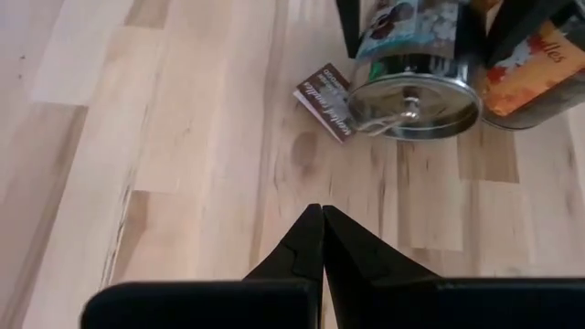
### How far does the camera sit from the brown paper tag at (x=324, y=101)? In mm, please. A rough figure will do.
215 mm

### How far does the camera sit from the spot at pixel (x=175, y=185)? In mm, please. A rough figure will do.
196 mm

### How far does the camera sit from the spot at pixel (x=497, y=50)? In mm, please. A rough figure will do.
158 mm

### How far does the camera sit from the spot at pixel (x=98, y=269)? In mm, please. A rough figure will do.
180 mm

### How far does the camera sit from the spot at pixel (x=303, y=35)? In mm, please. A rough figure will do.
231 mm

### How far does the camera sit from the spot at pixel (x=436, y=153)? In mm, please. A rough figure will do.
209 mm

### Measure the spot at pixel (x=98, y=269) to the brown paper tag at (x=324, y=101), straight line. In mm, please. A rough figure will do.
183 mm

